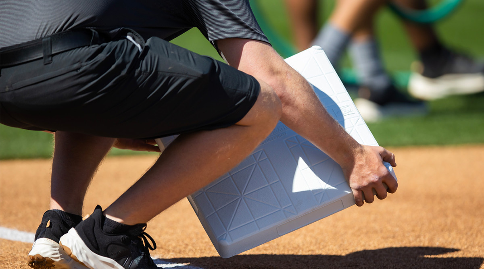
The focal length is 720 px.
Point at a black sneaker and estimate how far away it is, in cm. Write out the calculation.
Location: (387, 105)
Opposite edges: (355, 103), (426, 107)
Apparent span = sqrt((426 - 355)**2 + (107 - 103)**2) = 71 px
True span ~ 27.0 cm
Depth = focal length * true span / apparent span = 720 * 27.0 / 71 = 273.8 cm
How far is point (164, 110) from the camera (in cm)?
81.8
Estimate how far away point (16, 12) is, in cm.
81.7
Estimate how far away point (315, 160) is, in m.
0.96
